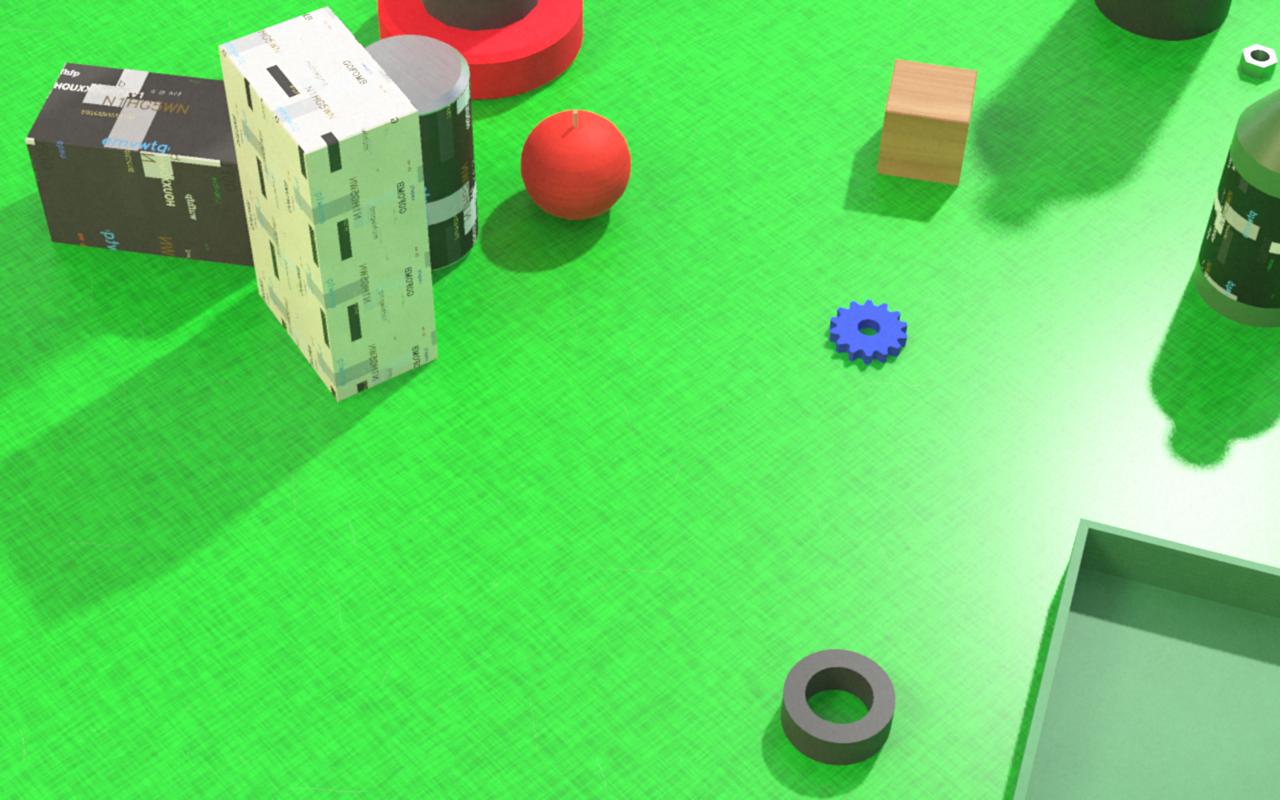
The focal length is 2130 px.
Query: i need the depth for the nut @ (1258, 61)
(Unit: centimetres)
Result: about 133.2 cm
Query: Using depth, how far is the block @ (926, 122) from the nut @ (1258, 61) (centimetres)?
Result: about 25.5 cm
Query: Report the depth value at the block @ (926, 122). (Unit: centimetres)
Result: about 122.1 cm
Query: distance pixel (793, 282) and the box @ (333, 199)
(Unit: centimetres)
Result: about 28.9 cm
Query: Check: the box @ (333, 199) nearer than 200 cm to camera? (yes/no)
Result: yes
